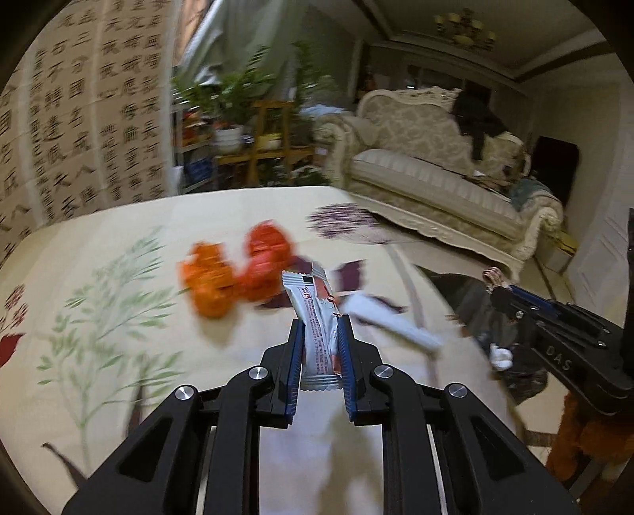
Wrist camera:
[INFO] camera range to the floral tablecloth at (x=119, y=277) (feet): 0.7
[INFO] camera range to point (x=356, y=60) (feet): 11.2
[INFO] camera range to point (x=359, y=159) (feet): 4.8
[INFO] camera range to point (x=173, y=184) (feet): 2.9
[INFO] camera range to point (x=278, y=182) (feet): 4.5
